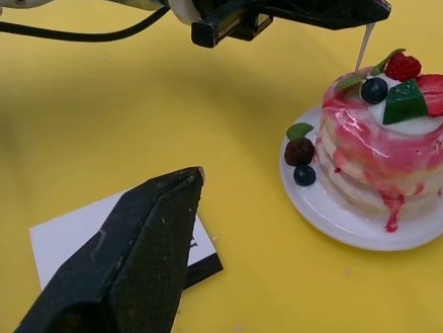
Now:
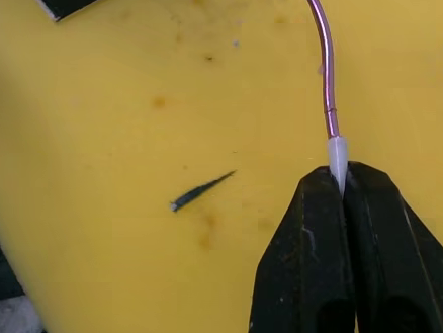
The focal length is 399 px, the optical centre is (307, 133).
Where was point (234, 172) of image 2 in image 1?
out of view
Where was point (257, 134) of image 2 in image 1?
out of view
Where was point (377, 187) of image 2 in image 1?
on the gripper
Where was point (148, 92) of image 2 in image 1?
out of view
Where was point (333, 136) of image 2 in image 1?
out of view
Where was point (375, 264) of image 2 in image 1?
on the gripper
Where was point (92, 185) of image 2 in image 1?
out of view
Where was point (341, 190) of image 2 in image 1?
on the gripper
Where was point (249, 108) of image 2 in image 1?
out of view
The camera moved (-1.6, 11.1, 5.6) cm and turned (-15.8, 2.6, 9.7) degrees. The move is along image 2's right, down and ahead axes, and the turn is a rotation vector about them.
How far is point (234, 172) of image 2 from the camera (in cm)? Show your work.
In image 1: out of view, so can't triangulate
Depth ≈ 12.5 cm
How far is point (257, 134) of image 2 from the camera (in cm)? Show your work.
In image 1: out of view, so can't triangulate
Depth ≈ 13.1 cm
